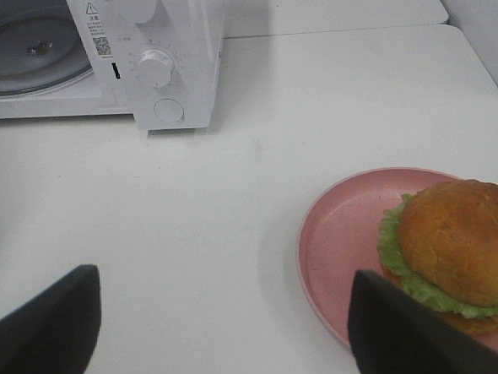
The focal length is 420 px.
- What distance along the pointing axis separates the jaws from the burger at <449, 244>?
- 15.5cm from the fingertips.
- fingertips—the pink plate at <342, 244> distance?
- The fingertips are 29.6cm from the pink plate at <342, 244>.
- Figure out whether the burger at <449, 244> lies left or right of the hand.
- Confirmed: right.
